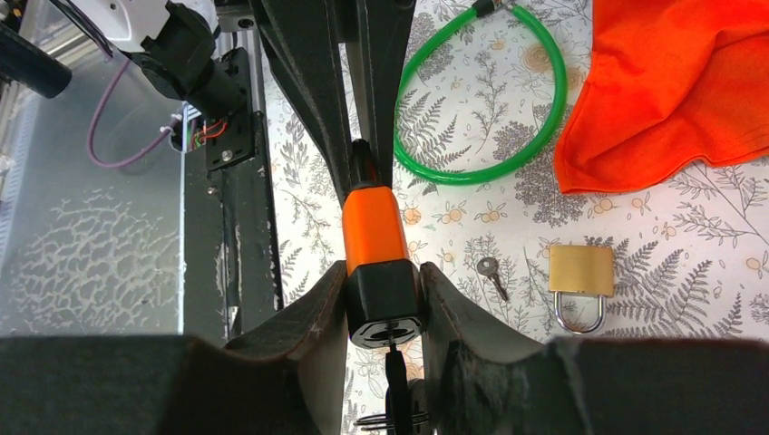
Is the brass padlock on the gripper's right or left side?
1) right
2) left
1)

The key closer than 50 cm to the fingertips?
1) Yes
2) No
1)

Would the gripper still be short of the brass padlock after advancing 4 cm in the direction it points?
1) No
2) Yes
2)

